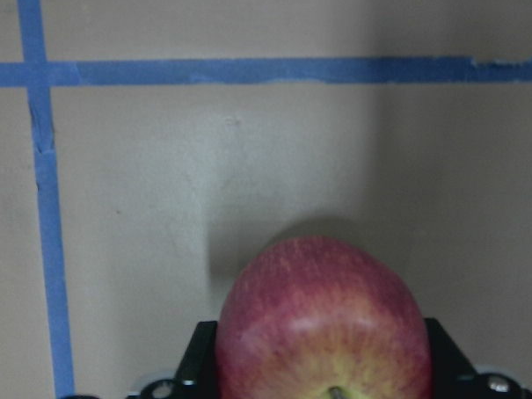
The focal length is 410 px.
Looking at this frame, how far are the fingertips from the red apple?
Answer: Around 4.7 centimetres, I'd say.
